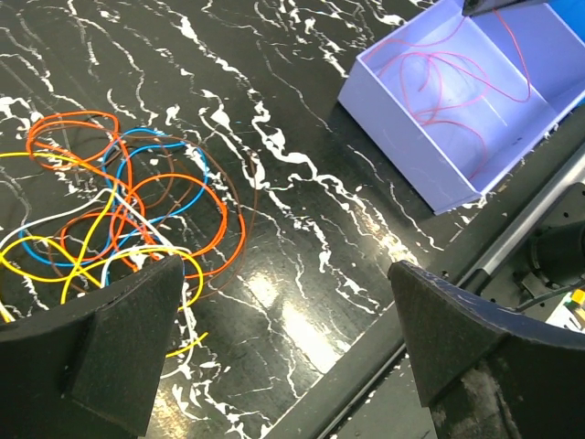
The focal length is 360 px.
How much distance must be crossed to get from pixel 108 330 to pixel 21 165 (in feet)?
1.055

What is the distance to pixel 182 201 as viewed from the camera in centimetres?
33.9

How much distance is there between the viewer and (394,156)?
37.0cm

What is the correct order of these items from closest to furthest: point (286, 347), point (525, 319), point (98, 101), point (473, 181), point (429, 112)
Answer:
point (525, 319)
point (286, 347)
point (98, 101)
point (473, 181)
point (429, 112)

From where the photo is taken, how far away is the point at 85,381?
0.077m

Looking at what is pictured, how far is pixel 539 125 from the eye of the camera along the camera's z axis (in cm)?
36.5

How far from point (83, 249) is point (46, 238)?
0.190 feet

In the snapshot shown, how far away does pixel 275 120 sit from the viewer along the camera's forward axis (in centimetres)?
37.3

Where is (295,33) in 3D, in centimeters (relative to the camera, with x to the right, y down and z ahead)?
(0.2, -21.4, 40.1)

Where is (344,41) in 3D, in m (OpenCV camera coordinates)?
(0.058, -0.209, 0.409)

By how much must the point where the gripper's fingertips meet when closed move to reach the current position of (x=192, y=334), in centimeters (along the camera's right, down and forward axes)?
(-8.8, 7.9, 16.5)

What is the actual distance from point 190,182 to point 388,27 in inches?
11.81

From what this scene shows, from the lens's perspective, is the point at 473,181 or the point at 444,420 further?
the point at 473,181

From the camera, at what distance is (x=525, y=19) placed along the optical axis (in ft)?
1.297

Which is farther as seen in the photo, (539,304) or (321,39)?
(321,39)

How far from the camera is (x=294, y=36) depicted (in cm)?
40.0

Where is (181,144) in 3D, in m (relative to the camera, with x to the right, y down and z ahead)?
(-0.110, -0.076, 0.349)

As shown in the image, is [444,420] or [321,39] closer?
[444,420]

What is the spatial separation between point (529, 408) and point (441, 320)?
3.8cm

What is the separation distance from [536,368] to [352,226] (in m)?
0.297

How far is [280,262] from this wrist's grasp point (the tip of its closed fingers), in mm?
193

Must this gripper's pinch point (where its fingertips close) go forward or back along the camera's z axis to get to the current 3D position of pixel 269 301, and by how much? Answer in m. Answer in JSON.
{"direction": "forward", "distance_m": 0.182}

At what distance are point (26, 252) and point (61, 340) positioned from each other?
30.3 cm

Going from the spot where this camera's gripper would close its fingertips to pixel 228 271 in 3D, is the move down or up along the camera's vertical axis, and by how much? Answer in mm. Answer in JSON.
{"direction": "down", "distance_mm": 26}

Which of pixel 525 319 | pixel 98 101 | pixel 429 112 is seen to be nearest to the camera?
pixel 525 319

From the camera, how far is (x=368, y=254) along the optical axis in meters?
0.357

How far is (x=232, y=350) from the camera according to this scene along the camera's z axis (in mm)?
317
